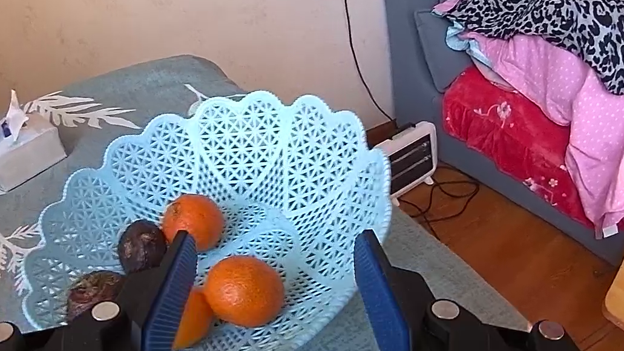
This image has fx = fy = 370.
> Does moving the dark brownish-purple fruit @ [92, 288] leftward, as the camera sees it, eat into the gap between it and the orange @ [244, 288]?
No
> Which side of the image is free of the dark brownish-purple fruit @ [92, 288], left or right?
Right
